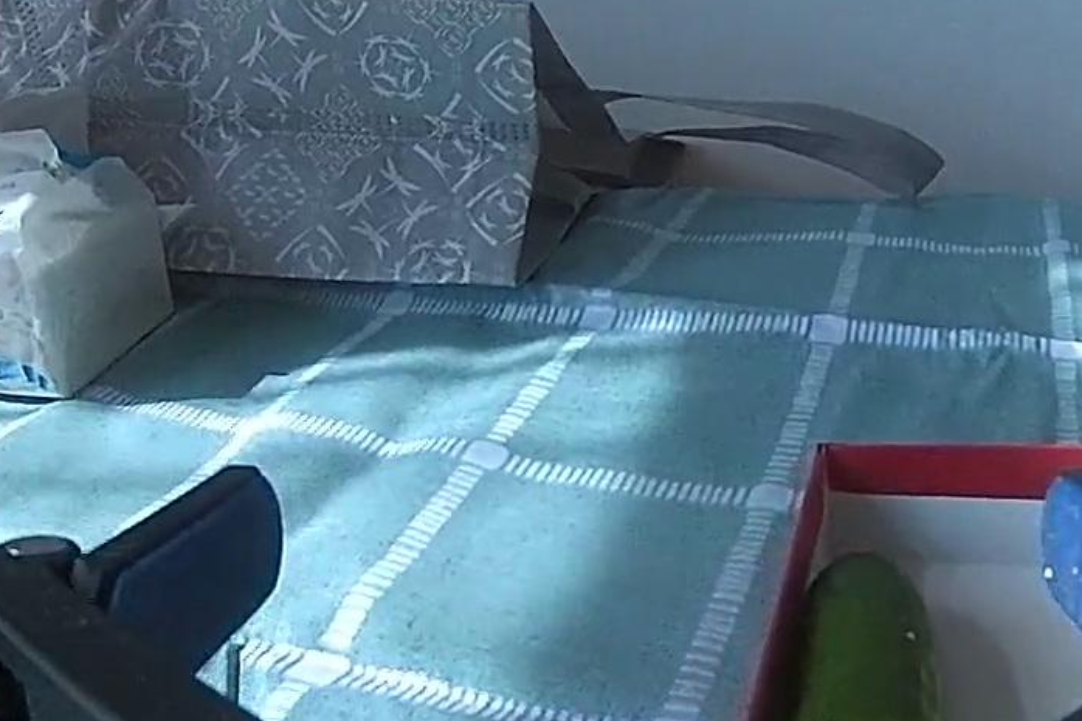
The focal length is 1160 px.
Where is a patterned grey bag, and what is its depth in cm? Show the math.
Position in the image: (332, 138)
Opposite edges: (448, 281), (475, 0)
Size in pixels = sqrt((475 - 448)^2 + (281 - 0)^2) = 282 px
Real size ≈ 11.4 cm
Distance from the camera = focal length * real size / size in pixels = 1160 * 11.4 / 282 = 46.9 cm
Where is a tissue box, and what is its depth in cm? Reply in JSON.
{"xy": [14, 284], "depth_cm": 37.5}
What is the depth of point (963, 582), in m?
0.274
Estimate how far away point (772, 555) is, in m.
0.303
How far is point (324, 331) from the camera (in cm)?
45.5
